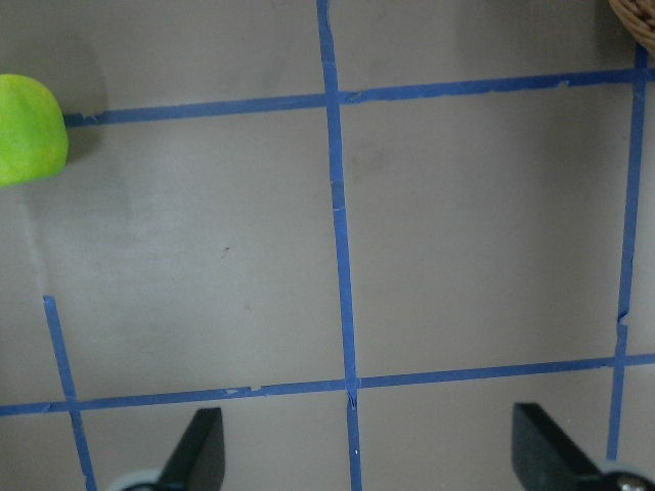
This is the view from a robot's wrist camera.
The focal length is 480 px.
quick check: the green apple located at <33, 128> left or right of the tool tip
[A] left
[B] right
A
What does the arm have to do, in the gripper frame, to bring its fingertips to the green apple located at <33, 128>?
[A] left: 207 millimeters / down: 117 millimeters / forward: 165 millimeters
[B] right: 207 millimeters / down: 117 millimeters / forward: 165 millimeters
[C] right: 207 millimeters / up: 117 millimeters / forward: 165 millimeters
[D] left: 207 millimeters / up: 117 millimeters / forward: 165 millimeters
D
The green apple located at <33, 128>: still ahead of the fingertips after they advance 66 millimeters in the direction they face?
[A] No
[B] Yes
B
